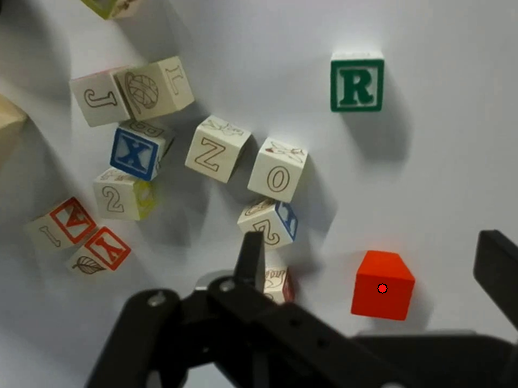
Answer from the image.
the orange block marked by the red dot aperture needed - 40 mm
